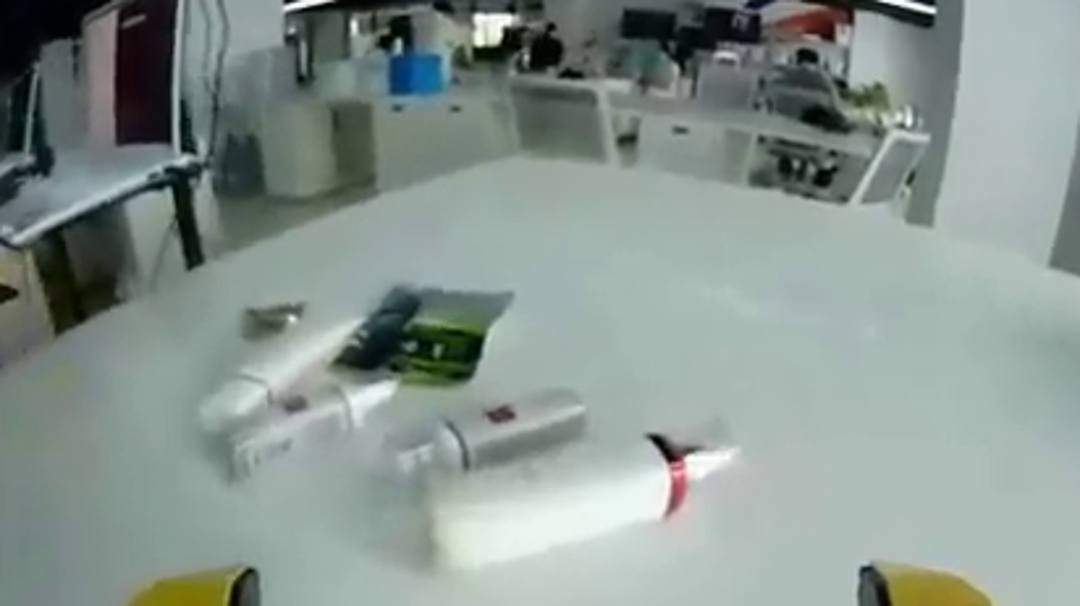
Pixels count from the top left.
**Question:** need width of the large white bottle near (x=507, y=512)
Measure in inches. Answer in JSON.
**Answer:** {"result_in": 1.8}

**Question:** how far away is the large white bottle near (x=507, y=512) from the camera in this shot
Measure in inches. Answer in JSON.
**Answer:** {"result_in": 9.6}

